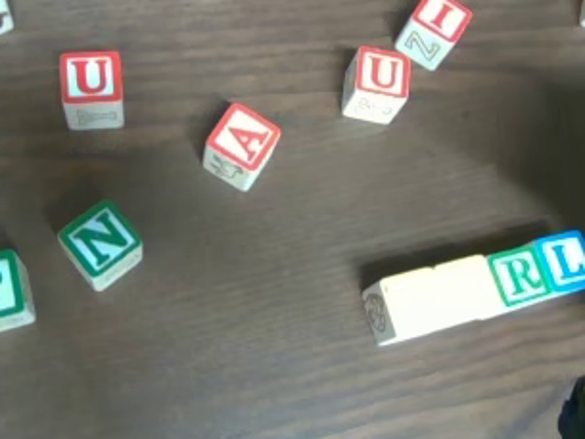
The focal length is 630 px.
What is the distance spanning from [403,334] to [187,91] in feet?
0.58

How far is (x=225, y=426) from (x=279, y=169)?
138 millimetres

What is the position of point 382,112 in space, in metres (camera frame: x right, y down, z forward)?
(0.051, -0.062, 0.358)

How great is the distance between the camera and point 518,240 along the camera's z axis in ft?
1.21

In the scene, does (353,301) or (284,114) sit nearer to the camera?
(353,301)

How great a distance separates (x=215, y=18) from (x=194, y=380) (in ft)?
0.69

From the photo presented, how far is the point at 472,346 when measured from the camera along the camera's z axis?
0.34 metres

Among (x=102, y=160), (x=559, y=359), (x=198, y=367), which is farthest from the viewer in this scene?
(x=559, y=359)

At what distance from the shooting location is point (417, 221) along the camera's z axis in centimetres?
35.7

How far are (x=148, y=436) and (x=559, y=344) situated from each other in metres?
0.22

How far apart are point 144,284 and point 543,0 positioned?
0.33 metres

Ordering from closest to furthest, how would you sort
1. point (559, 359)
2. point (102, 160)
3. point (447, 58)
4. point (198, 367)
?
point (198, 367), point (102, 160), point (559, 359), point (447, 58)

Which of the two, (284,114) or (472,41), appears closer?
(284,114)

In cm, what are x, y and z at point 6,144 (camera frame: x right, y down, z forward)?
(-15.1, -3.9, 31.8)

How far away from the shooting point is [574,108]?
40.9cm

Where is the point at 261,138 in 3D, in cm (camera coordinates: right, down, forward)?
(-1.6, -4.1, 31.7)

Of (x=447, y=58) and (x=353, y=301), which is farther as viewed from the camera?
(x=447, y=58)

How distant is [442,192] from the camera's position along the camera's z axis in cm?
36.6

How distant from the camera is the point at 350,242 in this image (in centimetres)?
34.3

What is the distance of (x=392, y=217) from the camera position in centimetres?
35.4

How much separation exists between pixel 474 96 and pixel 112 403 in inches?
10.90

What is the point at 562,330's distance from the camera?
0.36 m

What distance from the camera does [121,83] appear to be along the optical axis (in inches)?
12.23
